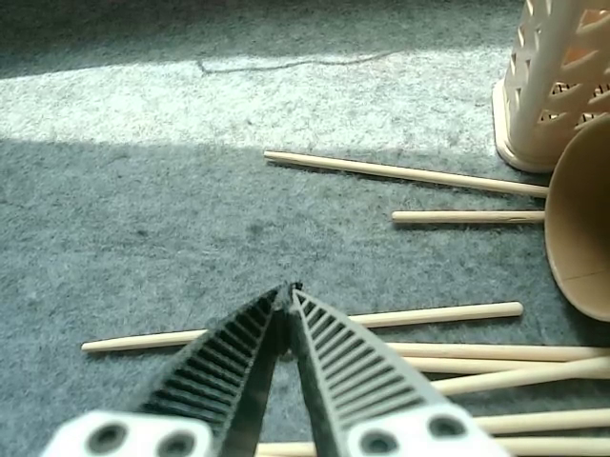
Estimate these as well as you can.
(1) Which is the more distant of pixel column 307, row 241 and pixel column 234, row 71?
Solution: The more distant is pixel column 234, row 71.
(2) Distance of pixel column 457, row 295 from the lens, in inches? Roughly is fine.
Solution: About 7 inches from the camera.
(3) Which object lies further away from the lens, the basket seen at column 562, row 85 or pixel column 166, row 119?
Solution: Farther: pixel column 166, row 119
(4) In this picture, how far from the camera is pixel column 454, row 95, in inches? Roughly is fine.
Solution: 10 inches.
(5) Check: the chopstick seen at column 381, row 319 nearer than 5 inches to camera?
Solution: no
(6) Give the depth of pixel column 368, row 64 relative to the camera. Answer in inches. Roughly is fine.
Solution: Looks like 11 inches.
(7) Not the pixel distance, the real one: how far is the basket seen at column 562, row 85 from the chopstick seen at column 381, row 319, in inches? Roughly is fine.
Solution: Estimated: 5 inches.
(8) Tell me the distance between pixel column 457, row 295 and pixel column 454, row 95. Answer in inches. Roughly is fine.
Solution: Around 5 inches.
